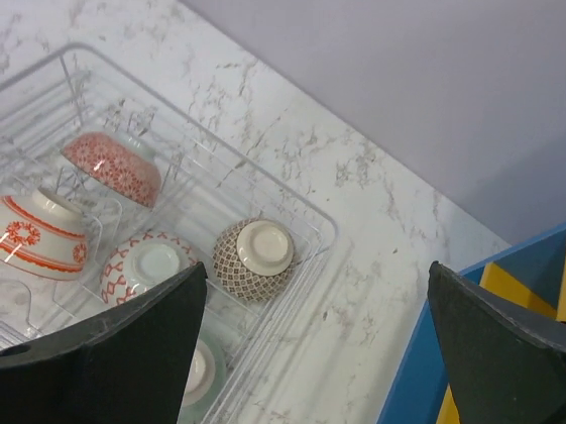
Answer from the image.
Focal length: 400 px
Query: State the lateral offset of the beige lattice bowl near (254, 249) with respect to the gripper tips.
Result: left by 0.078 m
Query: Forward distance along the gripper's axis, fingertips to the beige lattice bowl?
Result: about 0.207 m
